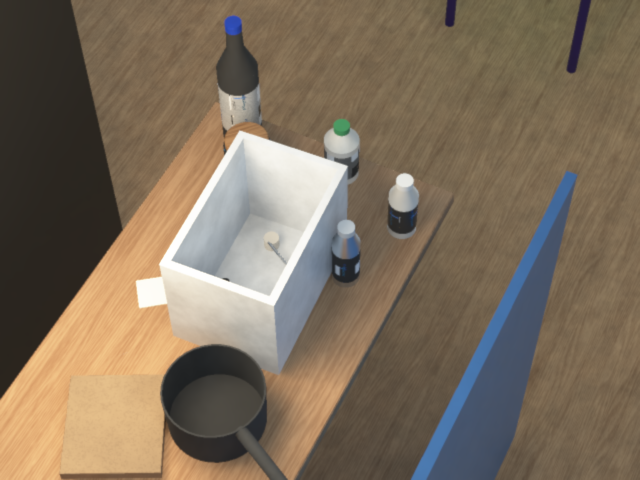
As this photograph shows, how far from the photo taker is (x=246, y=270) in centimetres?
236.7

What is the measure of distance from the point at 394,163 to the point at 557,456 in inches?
36.65

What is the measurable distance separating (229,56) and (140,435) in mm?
686

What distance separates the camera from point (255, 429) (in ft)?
6.983

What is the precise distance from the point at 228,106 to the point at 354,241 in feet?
1.259

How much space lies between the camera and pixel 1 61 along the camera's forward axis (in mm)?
2443

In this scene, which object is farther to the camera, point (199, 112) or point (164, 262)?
point (199, 112)

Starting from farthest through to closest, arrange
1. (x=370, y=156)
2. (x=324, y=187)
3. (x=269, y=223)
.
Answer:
(x=370, y=156) > (x=269, y=223) > (x=324, y=187)

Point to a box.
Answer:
[113, 427]

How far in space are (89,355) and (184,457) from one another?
0.259 meters

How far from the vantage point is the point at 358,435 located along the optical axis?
309.6 centimetres

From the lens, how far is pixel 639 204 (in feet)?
11.395

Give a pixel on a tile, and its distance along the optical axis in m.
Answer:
[151, 292], 2.343 m

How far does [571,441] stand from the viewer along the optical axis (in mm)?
3082

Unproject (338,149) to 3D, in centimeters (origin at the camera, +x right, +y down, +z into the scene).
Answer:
(3.3, -16.4, 239.9)

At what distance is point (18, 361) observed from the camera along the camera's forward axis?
2.966m

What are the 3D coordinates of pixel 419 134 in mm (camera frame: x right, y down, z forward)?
(271, -287, 3617)

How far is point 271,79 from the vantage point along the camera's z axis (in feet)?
12.265

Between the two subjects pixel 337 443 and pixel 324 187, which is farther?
pixel 337 443
